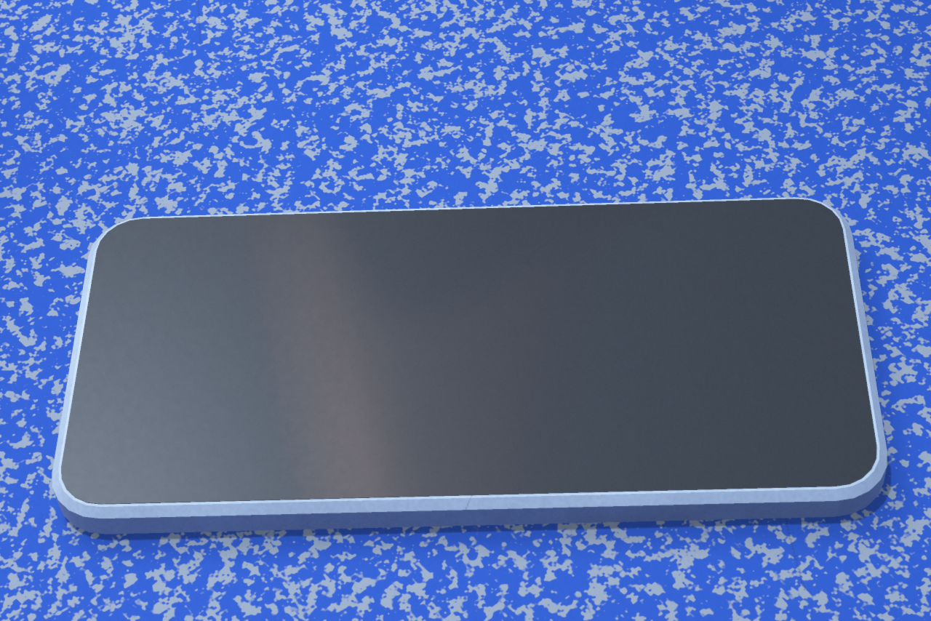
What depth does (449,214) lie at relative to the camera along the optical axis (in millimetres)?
393

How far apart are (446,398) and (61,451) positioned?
0.07 metres

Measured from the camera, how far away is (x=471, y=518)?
35.2 cm

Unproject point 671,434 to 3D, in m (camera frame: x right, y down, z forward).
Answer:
(0.037, 0.022, 0.356)

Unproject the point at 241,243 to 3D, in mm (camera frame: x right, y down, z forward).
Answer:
(-44, -13, 391)

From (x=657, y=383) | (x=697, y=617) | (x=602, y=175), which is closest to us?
(x=697, y=617)

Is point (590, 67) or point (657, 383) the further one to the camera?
point (590, 67)

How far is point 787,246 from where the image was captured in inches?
15.10

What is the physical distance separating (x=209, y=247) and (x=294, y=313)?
0.98 inches

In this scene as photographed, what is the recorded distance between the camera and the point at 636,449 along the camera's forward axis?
0.35 m

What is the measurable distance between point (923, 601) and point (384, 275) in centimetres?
11.8

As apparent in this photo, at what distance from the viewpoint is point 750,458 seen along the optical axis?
0.35m

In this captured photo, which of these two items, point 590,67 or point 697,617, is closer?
point 697,617

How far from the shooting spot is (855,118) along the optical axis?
1.365 ft

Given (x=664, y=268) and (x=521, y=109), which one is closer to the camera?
(x=664, y=268)

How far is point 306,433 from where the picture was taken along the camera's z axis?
361 mm

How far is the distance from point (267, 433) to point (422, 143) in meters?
0.09

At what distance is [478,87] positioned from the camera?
1.403 ft

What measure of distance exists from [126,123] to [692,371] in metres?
0.14

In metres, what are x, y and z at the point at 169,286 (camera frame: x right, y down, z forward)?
(-0.057, -0.005, 0.385)

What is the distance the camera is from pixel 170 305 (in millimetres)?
382

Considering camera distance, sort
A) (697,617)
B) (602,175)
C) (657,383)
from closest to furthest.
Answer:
(697,617) < (657,383) < (602,175)

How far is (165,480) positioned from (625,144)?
123 millimetres
